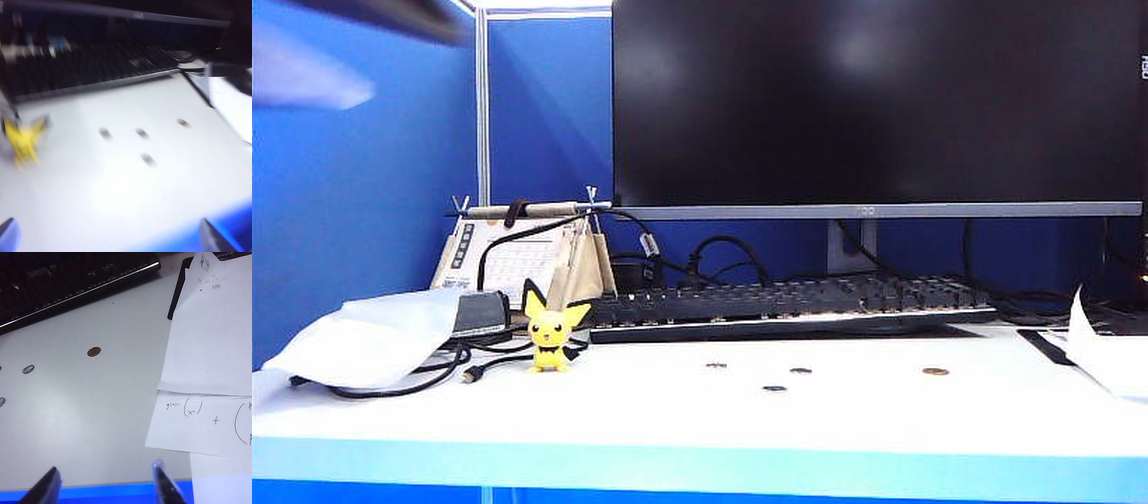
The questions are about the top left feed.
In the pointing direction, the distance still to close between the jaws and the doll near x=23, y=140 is 205 mm.
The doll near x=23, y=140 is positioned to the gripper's left.
